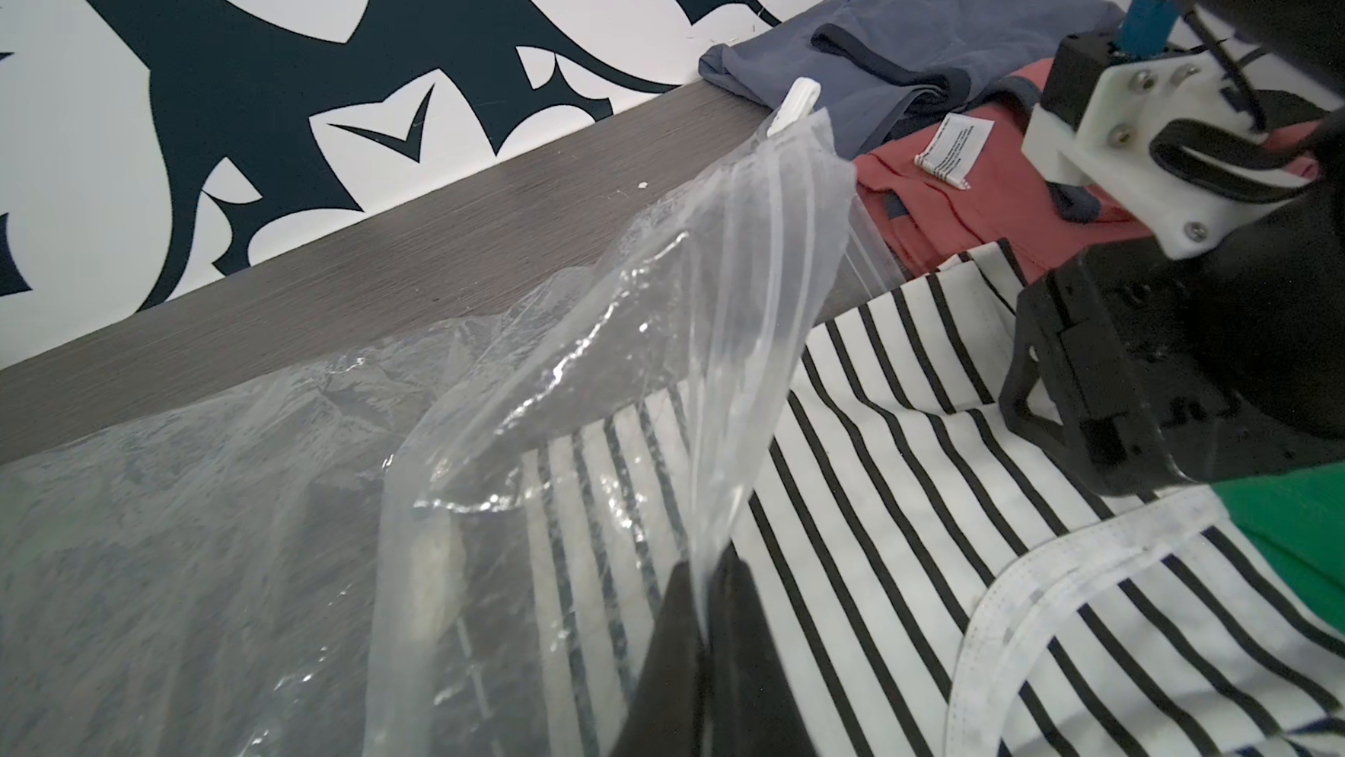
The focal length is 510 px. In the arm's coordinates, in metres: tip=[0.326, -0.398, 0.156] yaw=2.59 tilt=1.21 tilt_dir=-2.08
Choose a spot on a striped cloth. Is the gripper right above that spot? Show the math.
Striped cloth: pixel (1009, 623)
Going straight down, the gripper lands at: (735, 697)
Gap right in the picture ≈ 0.100 m
Gap up in the picture ≈ 0.018 m
Picture right, in the arm's axes = (cos(yaw), sin(yaw)) = (cos(2.59), sin(2.59)) = (-0.852, 0.524)
Picture up, in the arm's axes = (-sin(yaw), cos(yaw)) = (-0.524, -0.852)
Move = gap right × picture right + gap up × picture up = 0.100 × (-0.852, 0.524) + 0.018 × (-0.524, -0.852) = (-0.095, 0.037) m
Goal = tip + move = (0.326, -0.398) + (-0.095, 0.037) = (0.231, -0.361) m
Distance to move = √((-0.095)² + 0.037²) = 0.102 m
Lined up (within 0.02 m)? 0.102 ≥ 0.02, so no
